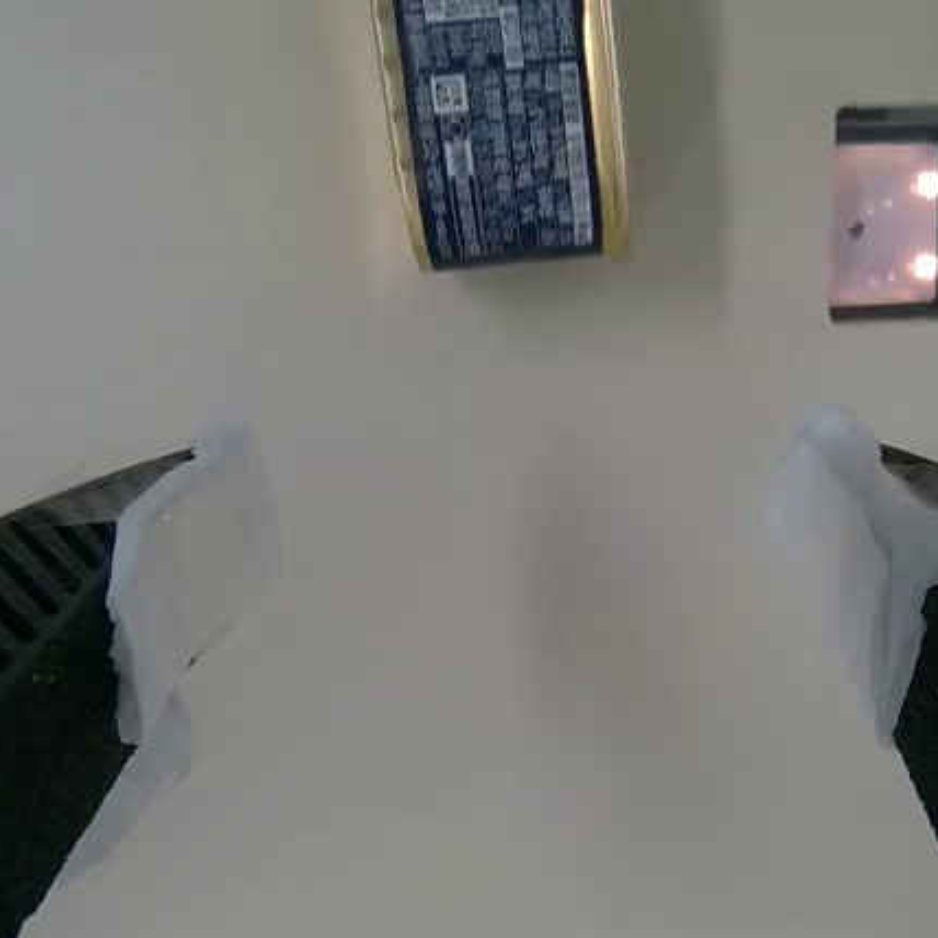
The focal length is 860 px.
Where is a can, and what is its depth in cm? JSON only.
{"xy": [502, 101], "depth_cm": 17.8}
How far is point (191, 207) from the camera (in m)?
0.23
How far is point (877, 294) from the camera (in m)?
0.26
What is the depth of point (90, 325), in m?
0.23
